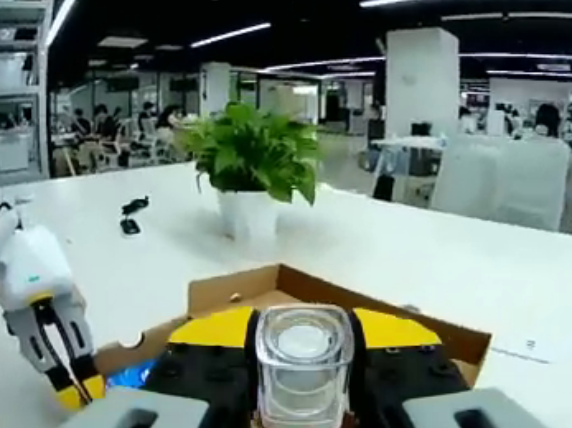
Compute the depth of the point at column 175, row 326 in camera coordinates.
Answer: 14.6 inches
closer to camera: the point at column 403, row 106 or the point at column 566, row 155?
Answer: the point at column 566, row 155
Could you estimate how far the point at column 495, row 46 is from the camera?
Answer: 162.6 inches
Tell me the distance from the viewpoint to the point at column 35, row 382.
Answer: 12.7 inches
If you measured straight from the point at column 175, row 326 to the point at column 566, row 155 with a ruler, what would you get?
Answer: 43.8 inches
If I drew a straight line from the point at column 127, row 280 to the point at column 35, row 382, how long would it be?
Answer: 12.5 inches
Work out how far the point at column 160, row 311 is from the camera's viewpoint.
Answer: 21.1 inches
Tell me how far into the scene the point at column 127, row 280 sits, measured from the camera.
Answer: 24.6 inches
